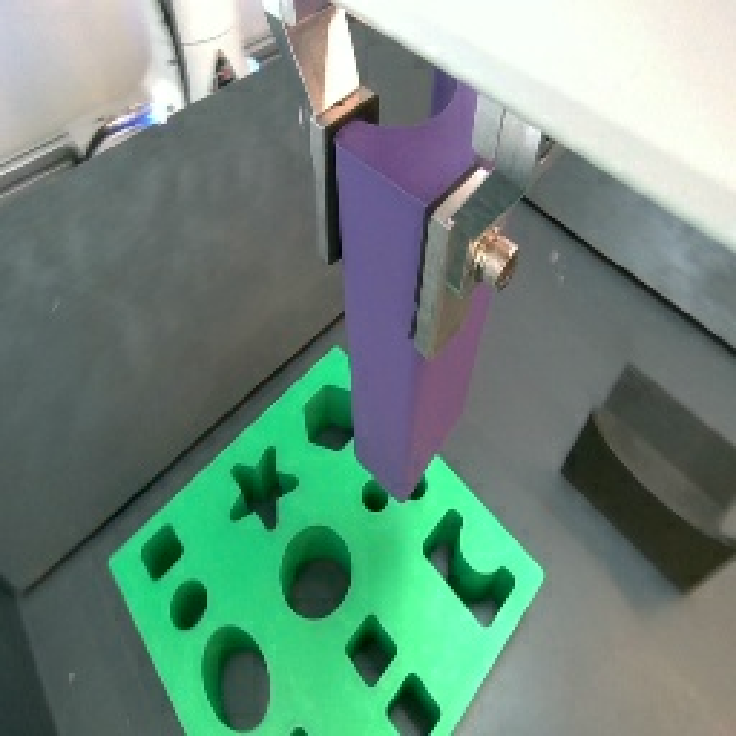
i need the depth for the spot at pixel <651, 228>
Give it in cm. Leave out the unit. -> 52.3
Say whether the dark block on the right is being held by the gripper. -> No, the dark block is resting on the grey surface.
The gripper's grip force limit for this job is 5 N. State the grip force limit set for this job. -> 5 N
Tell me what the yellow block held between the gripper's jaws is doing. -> The block held in the jaws is purple, not yellow, and it is being held above the green board.
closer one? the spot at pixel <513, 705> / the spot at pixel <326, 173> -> spot at pixel <326, 173>
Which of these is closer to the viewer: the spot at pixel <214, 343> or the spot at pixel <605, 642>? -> spot at pixel <605, 642>
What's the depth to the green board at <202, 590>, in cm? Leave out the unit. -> 33.8
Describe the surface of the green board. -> It is smooth and plain green, with cut-out holes of various shapes such as a star, circles and ovals.
